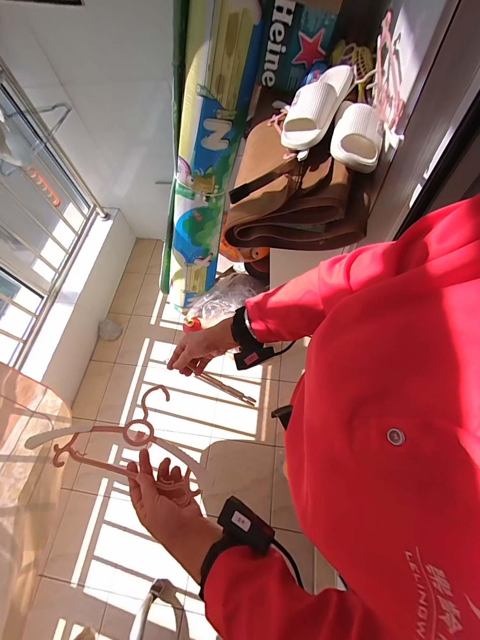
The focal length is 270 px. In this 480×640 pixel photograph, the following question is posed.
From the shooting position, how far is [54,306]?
1309 millimetres

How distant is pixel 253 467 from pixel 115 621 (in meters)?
0.777

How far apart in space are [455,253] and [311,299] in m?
0.187

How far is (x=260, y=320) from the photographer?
417mm

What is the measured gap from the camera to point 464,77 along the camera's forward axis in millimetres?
463

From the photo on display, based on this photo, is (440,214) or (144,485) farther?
(144,485)

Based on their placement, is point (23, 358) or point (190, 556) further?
point (23, 358)

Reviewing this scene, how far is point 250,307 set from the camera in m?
0.430

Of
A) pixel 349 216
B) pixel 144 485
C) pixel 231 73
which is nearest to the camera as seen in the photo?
pixel 144 485

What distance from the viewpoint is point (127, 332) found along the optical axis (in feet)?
4.958

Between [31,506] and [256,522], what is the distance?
83.9cm

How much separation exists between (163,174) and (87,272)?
0.660 m

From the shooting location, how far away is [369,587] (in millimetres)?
178

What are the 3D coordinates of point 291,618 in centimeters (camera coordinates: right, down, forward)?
(4.7, 27.6, 24.7)

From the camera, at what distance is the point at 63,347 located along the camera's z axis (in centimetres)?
139.0

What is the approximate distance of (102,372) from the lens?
143.9 centimetres

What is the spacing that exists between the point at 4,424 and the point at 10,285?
0.809 metres

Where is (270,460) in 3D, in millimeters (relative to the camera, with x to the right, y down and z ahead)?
(135, 631, 1205)

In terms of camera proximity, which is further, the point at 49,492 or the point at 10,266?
the point at 10,266

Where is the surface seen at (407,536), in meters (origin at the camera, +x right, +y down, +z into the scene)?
(0.108, 0.140, 0.173)

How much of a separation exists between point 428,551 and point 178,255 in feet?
3.803

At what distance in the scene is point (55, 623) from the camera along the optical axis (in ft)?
3.458

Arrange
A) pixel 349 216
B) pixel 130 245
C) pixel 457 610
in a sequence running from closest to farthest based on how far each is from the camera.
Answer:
1. pixel 457 610
2. pixel 349 216
3. pixel 130 245
